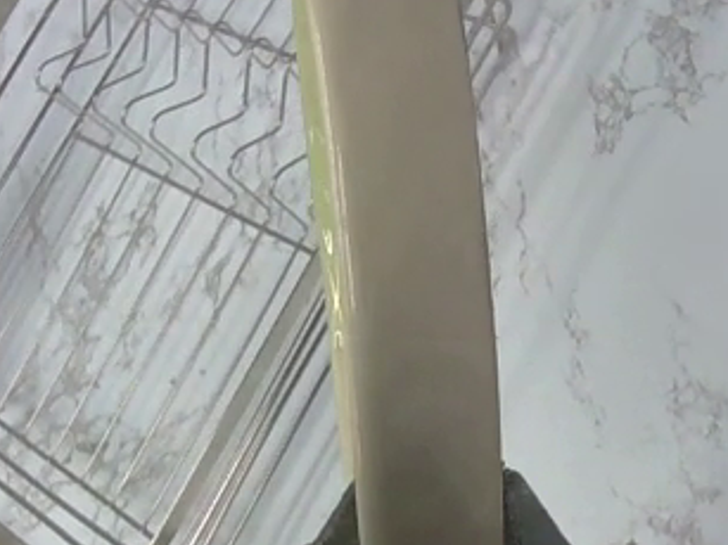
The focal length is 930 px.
How do the point at 133,107 and the point at 442,306 compare, which is closer to the camera?
The point at 442,306
How do the point at 333,69 and the point at 48,444 compare, which is closer to the camera?
The point at 333,69
How do the point at 34,235 and the point at 594,392 compare, which is closer to the camera?
The point at 594,392
I'd like the distance from the camera to the point at 20,444.
Around 65 cm
Estimate the true distance between the point at 20,444 and the point at 333,69.
Around 62 cm
Using depth, how far is the point at 34,235 from the point at 594,392?
Around 43 cm
So how far is the point at 442,306 from the point at 133,107?
Around 65 cm
